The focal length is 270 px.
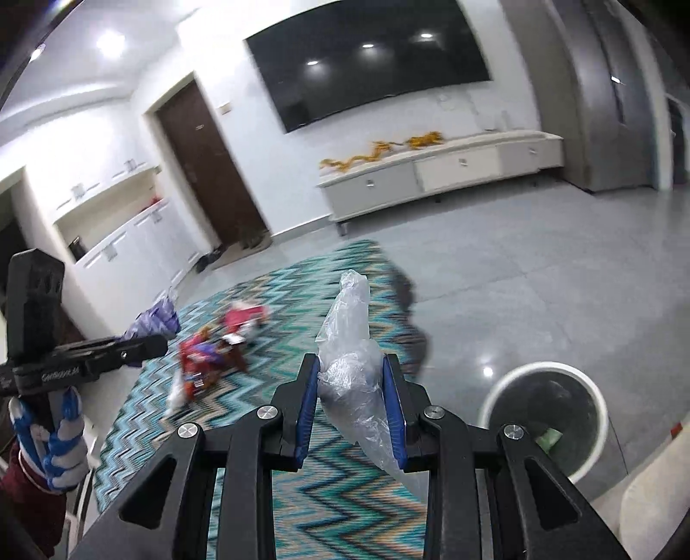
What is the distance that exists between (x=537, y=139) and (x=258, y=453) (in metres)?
2.121

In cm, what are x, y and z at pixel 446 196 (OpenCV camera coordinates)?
(70.9, -72.4, 179.9)

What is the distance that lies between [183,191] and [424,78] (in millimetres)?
2621

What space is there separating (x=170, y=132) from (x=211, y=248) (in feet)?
4.977

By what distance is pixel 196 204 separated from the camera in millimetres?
2570

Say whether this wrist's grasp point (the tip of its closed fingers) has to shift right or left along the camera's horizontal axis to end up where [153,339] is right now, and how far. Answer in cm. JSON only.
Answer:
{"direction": "left", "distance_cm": 15.4}

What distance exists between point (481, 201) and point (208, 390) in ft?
5.961

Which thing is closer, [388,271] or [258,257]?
[388,271]

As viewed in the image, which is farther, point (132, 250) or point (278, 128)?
point (132, 250)

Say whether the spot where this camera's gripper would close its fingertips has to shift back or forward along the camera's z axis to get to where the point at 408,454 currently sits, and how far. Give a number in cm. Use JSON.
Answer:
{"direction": "back", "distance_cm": 6.1}

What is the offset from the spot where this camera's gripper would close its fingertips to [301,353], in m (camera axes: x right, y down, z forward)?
(-0.068, 0.043, 0.221)

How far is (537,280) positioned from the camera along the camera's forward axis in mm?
880

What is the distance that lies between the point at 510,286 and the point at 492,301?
4.63 inches

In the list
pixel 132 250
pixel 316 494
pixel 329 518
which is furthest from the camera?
pixel 132 250

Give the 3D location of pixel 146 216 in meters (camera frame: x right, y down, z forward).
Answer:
(-2.027, -0.765, 1.981)

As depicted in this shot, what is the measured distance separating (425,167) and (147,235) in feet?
8.222

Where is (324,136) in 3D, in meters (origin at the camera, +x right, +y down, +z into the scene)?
(-0.191, -1.125, 1.660)

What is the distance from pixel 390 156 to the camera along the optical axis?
64.73 inches

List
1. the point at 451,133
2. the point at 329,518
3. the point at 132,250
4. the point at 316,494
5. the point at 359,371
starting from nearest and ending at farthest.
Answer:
the point at 359,371
the point at 329,518
the point at 316,494
the point at 451,133
the point at 132,250

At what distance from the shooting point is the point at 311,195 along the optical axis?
76.98 inches

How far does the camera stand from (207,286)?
2.212 metres

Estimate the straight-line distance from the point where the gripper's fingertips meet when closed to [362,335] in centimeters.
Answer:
2.0

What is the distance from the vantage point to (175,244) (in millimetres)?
2369

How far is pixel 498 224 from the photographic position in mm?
1294

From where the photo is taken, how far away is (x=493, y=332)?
796 mm

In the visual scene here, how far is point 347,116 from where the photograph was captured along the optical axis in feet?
5.113

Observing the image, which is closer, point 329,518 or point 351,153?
point 329,518
